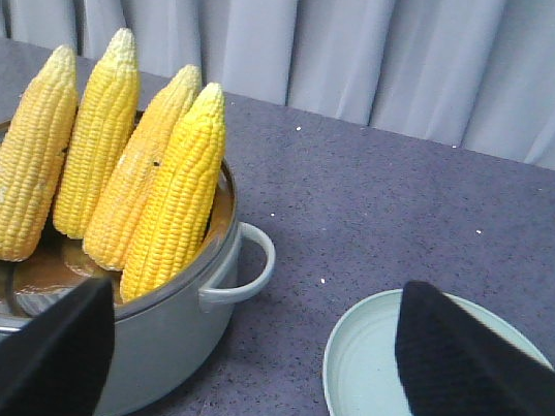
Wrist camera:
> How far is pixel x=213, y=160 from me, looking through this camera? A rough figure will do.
38 cm.
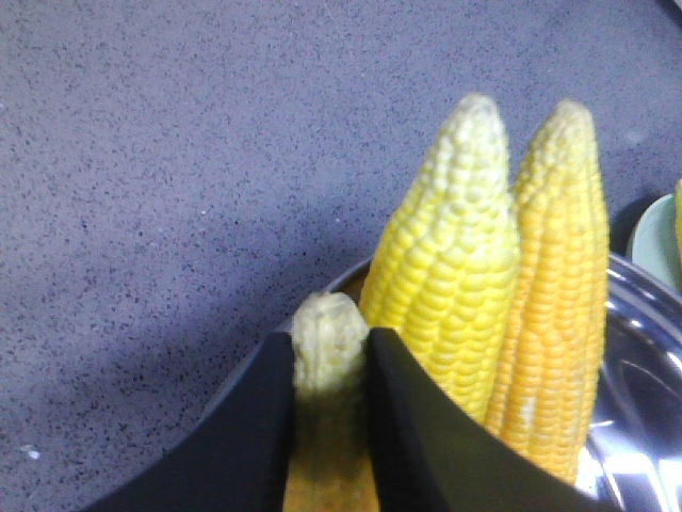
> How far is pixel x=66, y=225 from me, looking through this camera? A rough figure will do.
30 cm.
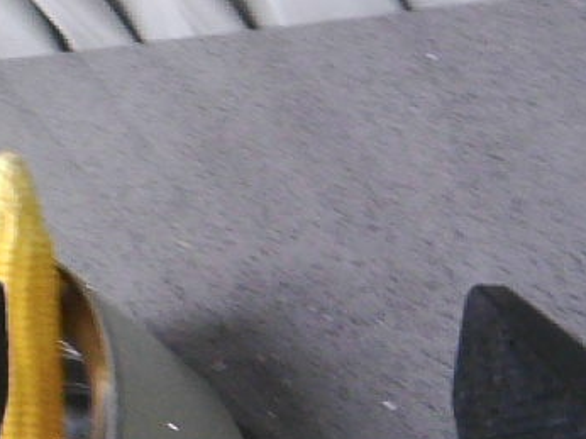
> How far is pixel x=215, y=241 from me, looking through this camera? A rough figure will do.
53 cm.
